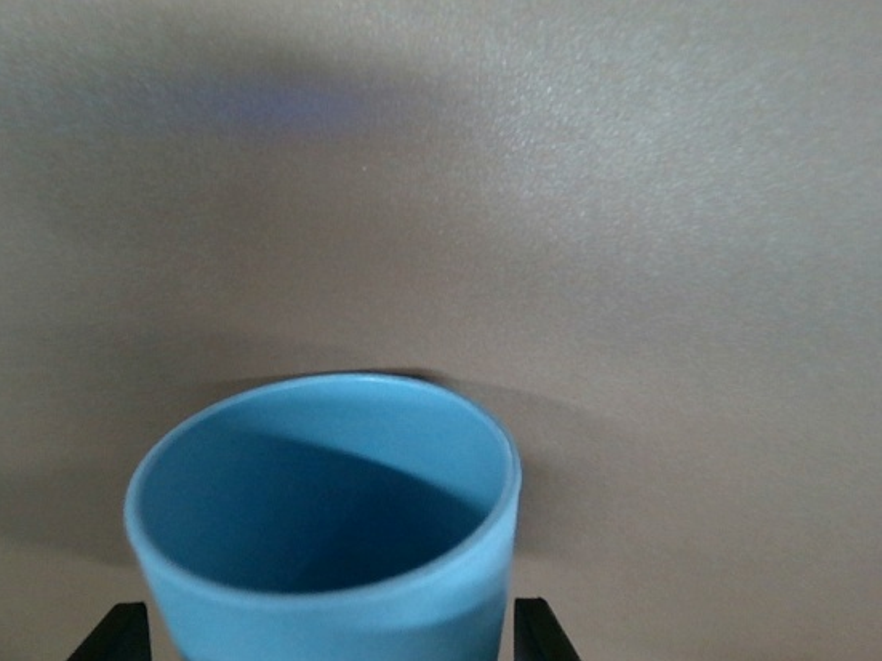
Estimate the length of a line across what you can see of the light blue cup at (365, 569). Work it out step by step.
Physical span ≈ 6.7 cm
Opposite edges: (143, 569), (509, 569)
Span in pixels = 509 − 143 = 366 px
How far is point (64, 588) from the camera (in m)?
0.18
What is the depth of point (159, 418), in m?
0.16
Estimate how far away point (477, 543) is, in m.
0.10
